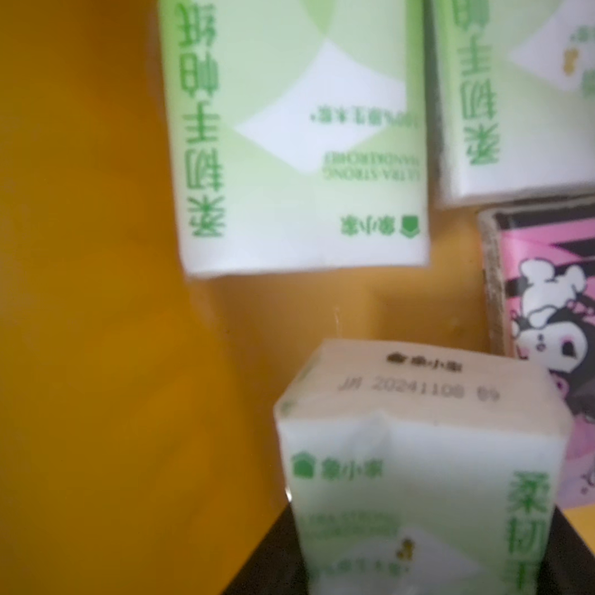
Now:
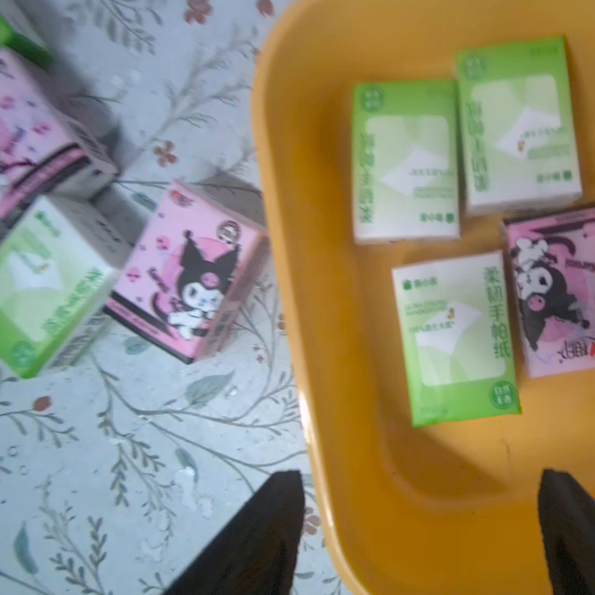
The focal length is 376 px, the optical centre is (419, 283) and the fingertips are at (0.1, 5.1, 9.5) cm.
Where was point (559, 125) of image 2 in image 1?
out of view
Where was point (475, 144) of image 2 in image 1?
[468, 51]
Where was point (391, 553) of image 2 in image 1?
out of view
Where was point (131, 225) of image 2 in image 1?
out of view
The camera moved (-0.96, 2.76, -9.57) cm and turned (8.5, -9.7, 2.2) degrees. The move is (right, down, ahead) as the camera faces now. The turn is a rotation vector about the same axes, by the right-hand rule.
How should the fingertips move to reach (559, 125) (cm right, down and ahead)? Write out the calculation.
Match in image 1: out of view, so can't triangulate
Depth ≈ 17.6 cm
Right of the camera ≈ 6.6 cm
Down from the camera ≈ -6.9 cm
From the fingertips = (right, down, depth) - fingertips = (6.6, -6.9, 17.6) - (0.1, 5.1, 9.5) = (6.5, -12.0, 8.1) cm
If I closed now, would that point be between the fingertips? no
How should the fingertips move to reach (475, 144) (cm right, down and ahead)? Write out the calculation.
Match in image 1: (468, 51)
Lens distortion: small, but non-square pixels can throw off triangulation
Depth ≈ 17.8 cm
Right of the camera ≈ 2.6 cm
Down from the camera ≈ -6.1 cm
From the fingertips = (right, down, depth) - fingertips = (2.6, -6.1, 17.8) - (0.1, 5.1, 9.5) = (2.5, -11.2, 8.3) cm
If I closed now, would that point be between the fingertips? no
